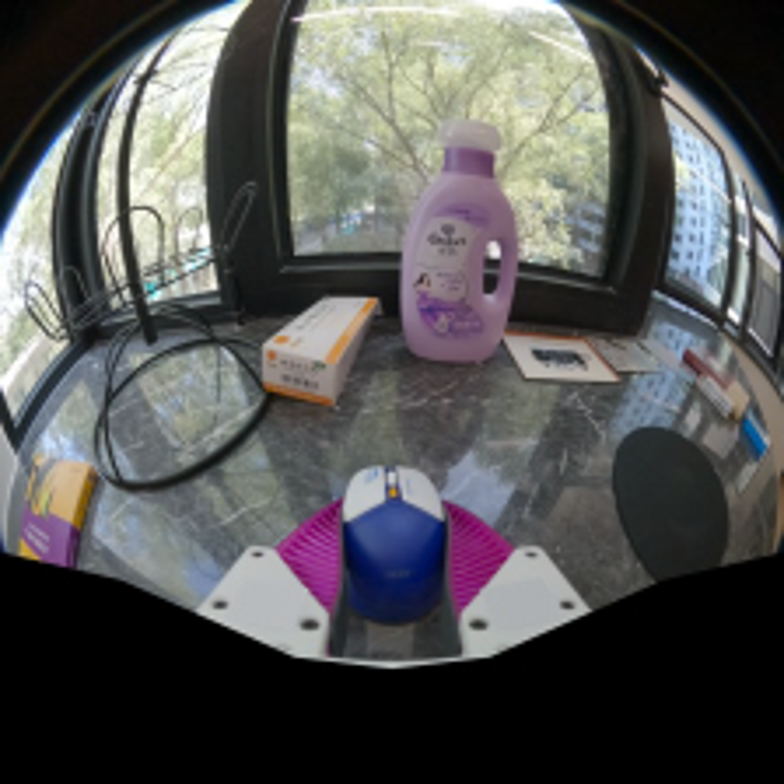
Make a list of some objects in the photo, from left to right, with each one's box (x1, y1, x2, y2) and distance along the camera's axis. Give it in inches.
white orange box: [262, 298, 382, 406]; 10.2 in
purple detergent bottle: [399, 119, 518, 364]; 12.3 in
white card: [504, 332, 620, 382]; 14.3 in
white card: [588, 336, 658, 374]; 15.6 in

